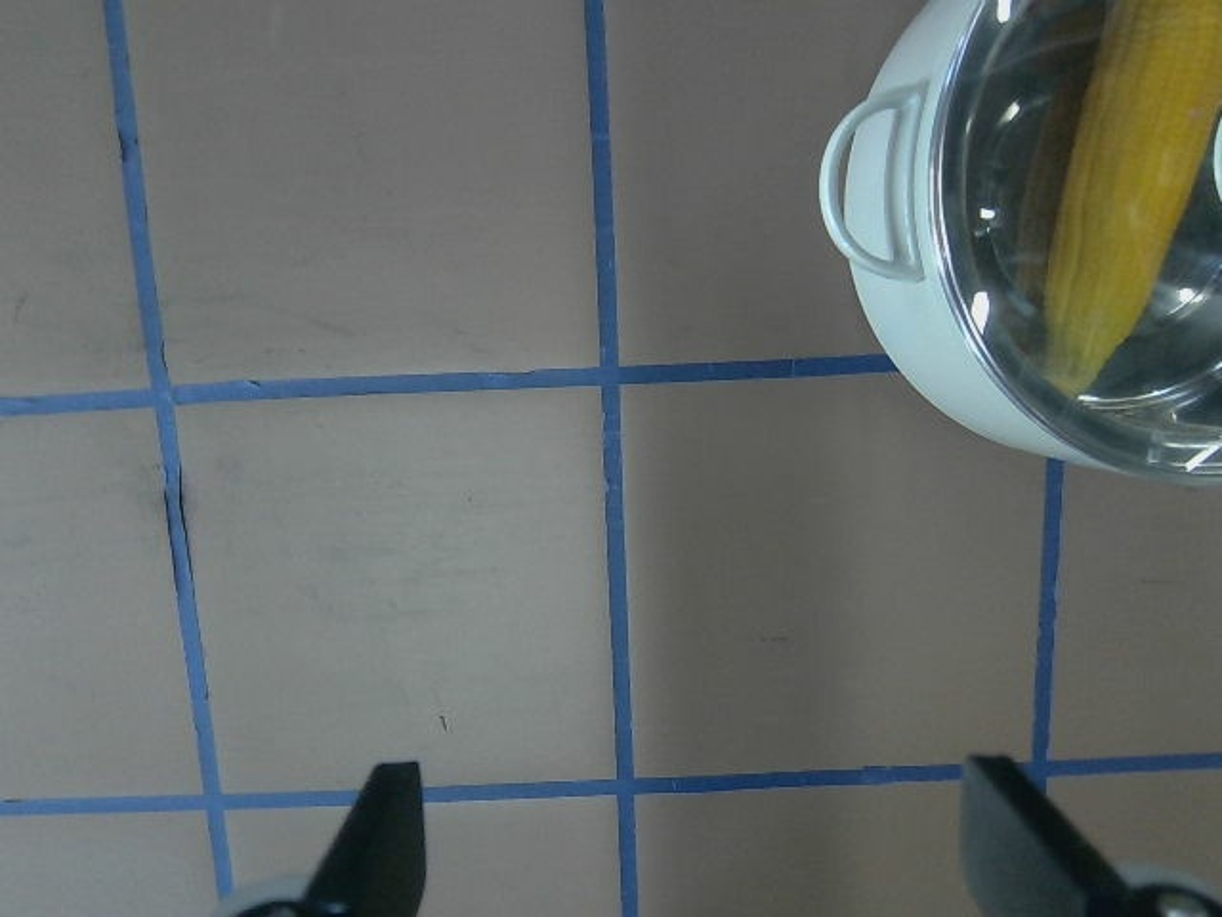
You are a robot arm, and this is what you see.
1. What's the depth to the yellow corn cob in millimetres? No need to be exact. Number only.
362
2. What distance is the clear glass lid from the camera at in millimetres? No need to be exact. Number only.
385
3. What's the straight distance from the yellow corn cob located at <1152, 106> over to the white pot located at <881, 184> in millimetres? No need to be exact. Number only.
118
